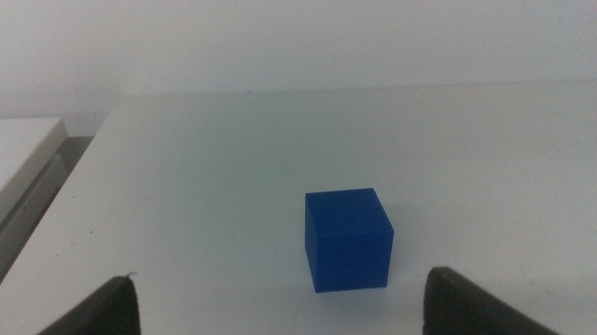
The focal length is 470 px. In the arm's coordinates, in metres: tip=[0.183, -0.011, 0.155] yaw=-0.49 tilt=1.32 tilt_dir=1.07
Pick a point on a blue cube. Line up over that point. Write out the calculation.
Blue cube: pixel (350, 232)
Where the gripper would land: below the picture
Error right in the picture ≈ 0.050 m
Error up in the picture ≈ 0.142 m
Picture right, in the arm's axes = (cos(yaw), sin(yaw)) = (cos(-0.49), sin(-0.49)) = (0.882, -0.471)
Picture up, in the arm's axes = (-sin(yaw), cos(yaw)) = (0.471, 0.882)
Move = error right · picture right + error up · picture up = 0.050 · (0.882, -0.471) + 0.142 · (0.471, 0.882) = (0.111, 0.102) m
New position = tip + move = (0.183, -0.011) + (0.111, 0.102) = (0.294, 0.091) m
Length of the move = √(0.111² + 0.102²) = 0.151 m
Already lined up (within 0.02 m)? 0.151 ≥ 0.02, so no
